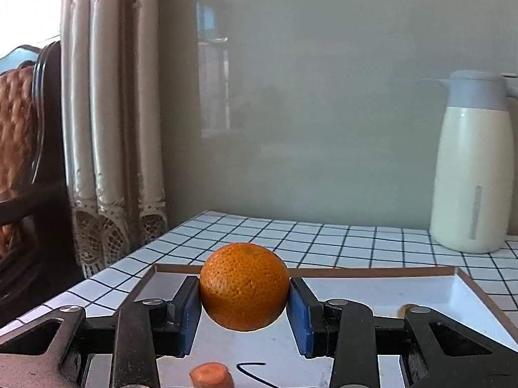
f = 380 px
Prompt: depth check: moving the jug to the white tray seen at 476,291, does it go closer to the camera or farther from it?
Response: Closer.

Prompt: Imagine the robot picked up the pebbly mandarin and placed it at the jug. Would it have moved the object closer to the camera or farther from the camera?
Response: Farther.

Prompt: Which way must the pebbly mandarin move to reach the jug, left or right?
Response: Right.

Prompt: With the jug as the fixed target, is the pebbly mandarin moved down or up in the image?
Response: Up.

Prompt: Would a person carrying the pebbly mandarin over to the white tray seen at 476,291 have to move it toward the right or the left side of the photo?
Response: Right.

